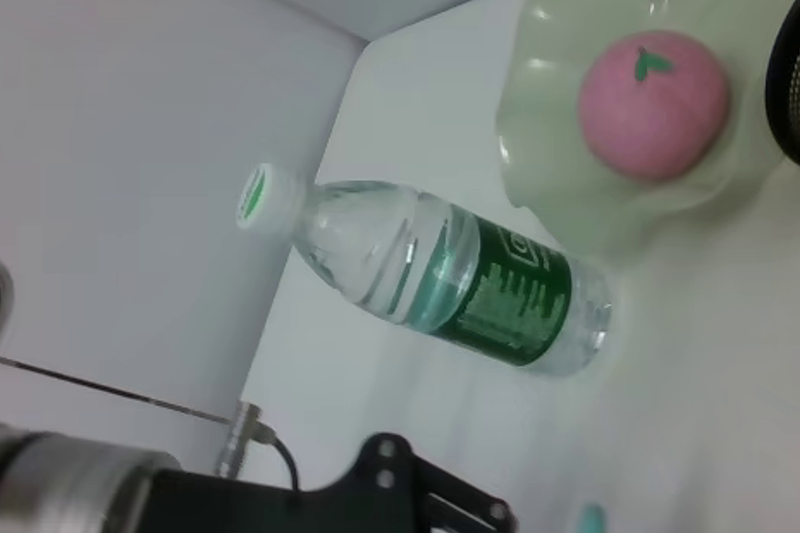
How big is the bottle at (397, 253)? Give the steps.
Physical size ≈ 18.0 cm
Edges: (242, 199), (608, 328)
Size in pixels = √((608 - 242)² + (328 - 199)²) = 388 px
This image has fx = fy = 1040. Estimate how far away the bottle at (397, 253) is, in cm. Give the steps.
Distance from the camera = focal length · physical size / size in pixels = 1040 · 18.0 / 388 = 48.2 cm
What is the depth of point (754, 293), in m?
0.421
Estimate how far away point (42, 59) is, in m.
0.797
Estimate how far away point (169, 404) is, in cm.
87.4
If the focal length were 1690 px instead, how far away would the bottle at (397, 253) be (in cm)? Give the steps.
Distance from the camera = focal length · physical size / size in pixels = 1690 · 18.0 / 388 = 78.4 cm
